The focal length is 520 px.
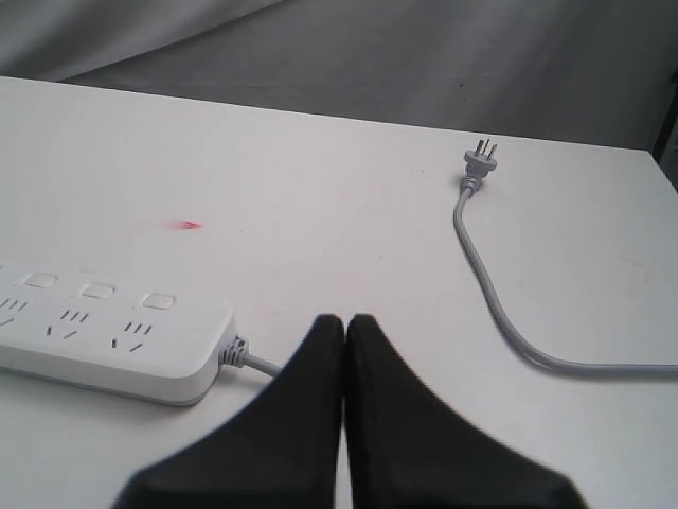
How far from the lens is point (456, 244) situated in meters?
0.47

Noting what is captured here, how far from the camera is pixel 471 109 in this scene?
1197 millimetres

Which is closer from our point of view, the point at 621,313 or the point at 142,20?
the point at 621,313

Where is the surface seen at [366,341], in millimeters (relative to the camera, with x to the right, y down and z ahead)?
(5, 21, 102)

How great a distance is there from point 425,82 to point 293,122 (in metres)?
0.60

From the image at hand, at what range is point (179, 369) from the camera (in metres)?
0.29

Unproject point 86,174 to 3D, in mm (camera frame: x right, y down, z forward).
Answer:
(-253, -59, 528)

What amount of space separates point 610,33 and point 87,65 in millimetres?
1148

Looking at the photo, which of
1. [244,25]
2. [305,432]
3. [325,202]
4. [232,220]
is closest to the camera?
[305,432]

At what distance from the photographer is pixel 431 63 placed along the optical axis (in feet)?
3.79

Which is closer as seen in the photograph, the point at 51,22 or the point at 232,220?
the point at 232,220

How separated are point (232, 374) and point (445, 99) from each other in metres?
1.00

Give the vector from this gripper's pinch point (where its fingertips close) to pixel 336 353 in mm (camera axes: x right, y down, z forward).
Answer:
(-2, -11, -23)

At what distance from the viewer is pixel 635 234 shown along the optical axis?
49.6 cm

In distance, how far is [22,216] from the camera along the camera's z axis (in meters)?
0.46

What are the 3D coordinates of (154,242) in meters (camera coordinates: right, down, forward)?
(-0.155, 0.008, 0.441)

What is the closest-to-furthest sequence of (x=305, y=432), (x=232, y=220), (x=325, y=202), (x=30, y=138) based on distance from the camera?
1. (x=305, y=432)
2. (x=232, y=220)
3. (x=325, y=202)
4. (x=30, y=138)

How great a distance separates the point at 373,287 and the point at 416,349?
6.8cm

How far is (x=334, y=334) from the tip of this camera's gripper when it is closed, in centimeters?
2.0

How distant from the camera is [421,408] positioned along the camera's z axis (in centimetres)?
7.7

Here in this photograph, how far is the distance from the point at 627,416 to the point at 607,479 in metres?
0.05

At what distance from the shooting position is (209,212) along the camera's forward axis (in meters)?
0.48

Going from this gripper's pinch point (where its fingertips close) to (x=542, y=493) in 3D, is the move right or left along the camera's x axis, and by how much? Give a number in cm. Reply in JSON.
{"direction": "right", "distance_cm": 1.9}

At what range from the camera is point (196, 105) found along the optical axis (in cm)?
69.8

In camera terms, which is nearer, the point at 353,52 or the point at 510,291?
the point at 510,291

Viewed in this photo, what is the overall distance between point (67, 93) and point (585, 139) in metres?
1.04

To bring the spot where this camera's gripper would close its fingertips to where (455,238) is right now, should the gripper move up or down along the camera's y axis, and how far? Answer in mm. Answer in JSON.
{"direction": "up", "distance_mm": 29}
